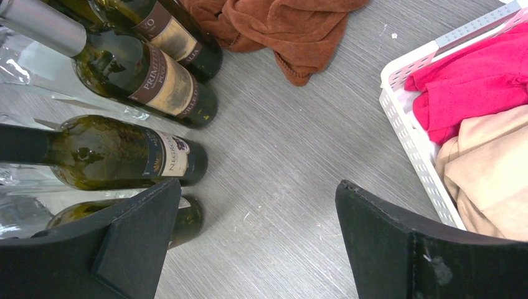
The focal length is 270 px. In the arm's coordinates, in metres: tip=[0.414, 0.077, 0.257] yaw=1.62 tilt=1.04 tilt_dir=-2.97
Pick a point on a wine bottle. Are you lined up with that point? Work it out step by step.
Wine bottle: pixel (189, 218)
Where the gripper would land if lowered straight down: (294, 189)
Offset right in the image ≈ -0.140 m
Offset up in the image ≈ -0.038 m
Image right, in the arm's axes = (cos(yaw), sin(yaw)) = (cos(1.62), sin(1.62)) = (-0.049, 0.999)
Image up, in the arm's axes = (-sin(yaw), cos(yaw)) = (-0.999, -0.049)
Move = offset right · image right + offset up · image up = -0.140 · (-0.049, 0.999) + (-0.038) · (-0.999, -0.049) = (0.045, -0.138) m
Target = tip + move = (0.414, 0.077) + (0.045, -0.138) = (0.459, -0.061) m
Length of the move = √(0.045² + (-0.138)²) = 0.145 m
Lined up (within 0.02 m)? 0.145 ≥ 0.02, so no
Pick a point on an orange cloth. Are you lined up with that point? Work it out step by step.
Orange cloth: pixel (294, 26)
Where the gripper would land if lowered straight down: (294, 189)
Offset right in the image ≈ 0.009 m
Offset up in the image ≈ 0.226 m
Image right, in the arm's axes = (cos(yaw), sin(yaw)) = (cos(1.62), sin(1.62)) = (-0.049, 0.999)
Image up, in the arm's axes = (-sin(yaw), cos(yaw)) = (-0.999, -0.049)
Move = offset right · image right + offset up · image up = 0.009 · (-0.049, 0.999) + 0.226 · (-0.999, -0.049) = (-0.226, -0.002) m
Target = tip + move = (0.414, 0.077) + (-0.226, -0.002) = (0.188, 0.075) m
Length of the move = √((-0.226)² + (-0.002)²) = 0.226 m
Lined up (within 0.02 m)? 0.226 ≥ 0.02, so no
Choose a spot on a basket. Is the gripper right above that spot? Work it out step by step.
Basket: pixel (497, 21)
Where the gripper would land if lowered straight down: (294, 189)
Offset right in the image ≈ 0.217 m
Offset up in the image ≈ 0.166 m
Image right, in the arm's axes = (cos(yaw), sin(yaw)) = (cos(1.62), sin(1.62)) = (-0.049, 0.999)
Image up, in the arm's axes = (-sin(yaw), cos(yaw)) = (-0.999, -0.049)
Move = offset right · image right + offset up · image up = 0.217 · (-0.049, 0.999) + 0.166 · (-0.999, -0.049) = (-0.176, 0.209) m
Target = tip + move = (0.414, 0.077) + (-0.176, 0.209) = (0.238, 0.286) m
Length of the move = √((-0.176)² + 0.209²) = 0.273 m
Lined up (within 0.02 m)? 0.273 ≥ 0.02, so no
